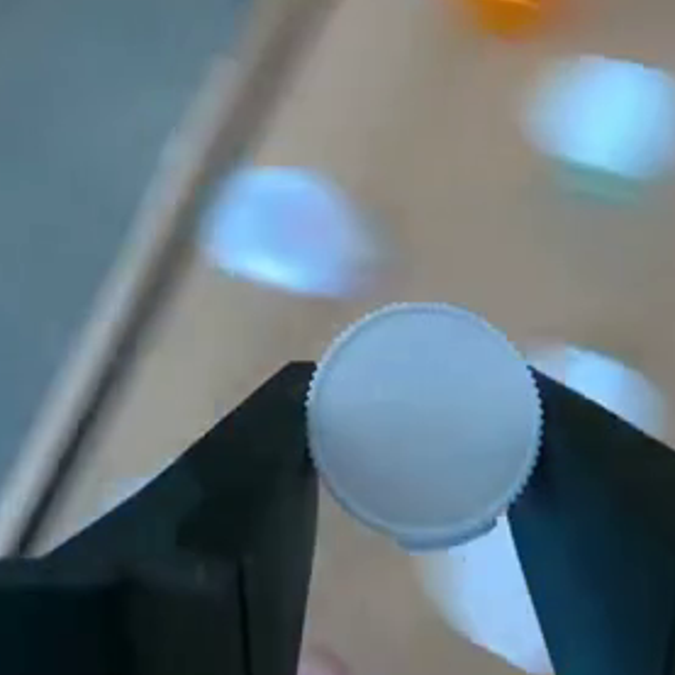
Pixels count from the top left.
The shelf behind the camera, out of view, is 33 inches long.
Q: distance camera the white cap at (422, 422)
I need it in centimetres.
A: 8.7 cm.
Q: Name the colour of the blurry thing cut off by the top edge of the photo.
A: It is orange.
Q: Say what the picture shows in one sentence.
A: A dark two-fingered gripper holds a round, pale cap-like object above a tan surface scattered with blurry items.
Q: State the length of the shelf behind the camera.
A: 33 inches
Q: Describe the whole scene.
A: Two dark gripper fingers hold a round, pale cap-like object with a ridged edge. Below it is a tan surface with several blurry whitish objects and a bit of something orange at the top. A blue-grey area lies beyond the surface's edge on the left.
Q: Hey, how wide's the white cap at (422, 422) in centimetres?
A: 2.6 cm.
